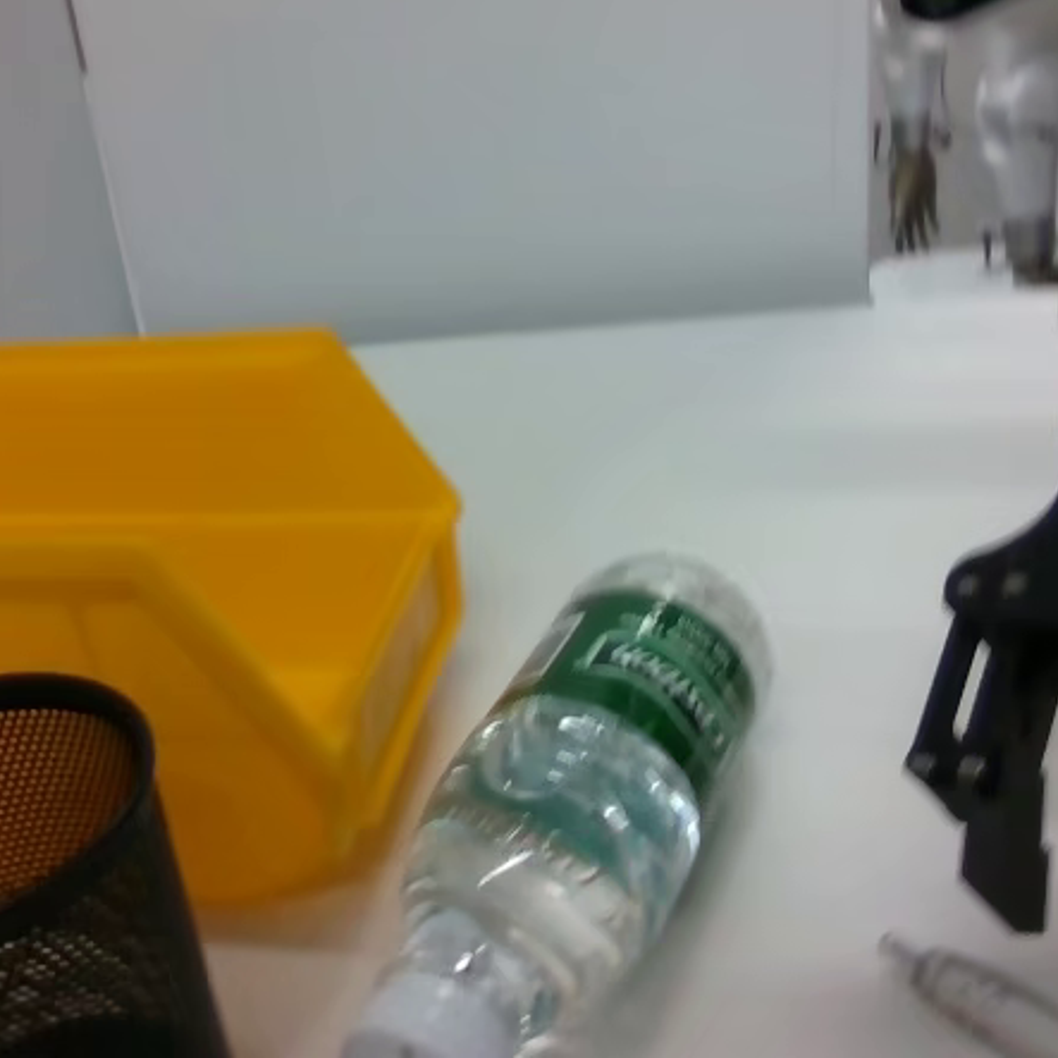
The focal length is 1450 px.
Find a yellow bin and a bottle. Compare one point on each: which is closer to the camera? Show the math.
Yellow bin: at (204, 526), depth ≈ 47.4 cm
Bottle: at (564, 820), depth ≈ 32.6 cm
Depths: 32.6 < 47.4
Closer to the camera: bottle
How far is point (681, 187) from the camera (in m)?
0.76
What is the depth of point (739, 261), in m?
0.77
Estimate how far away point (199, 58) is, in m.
0.78
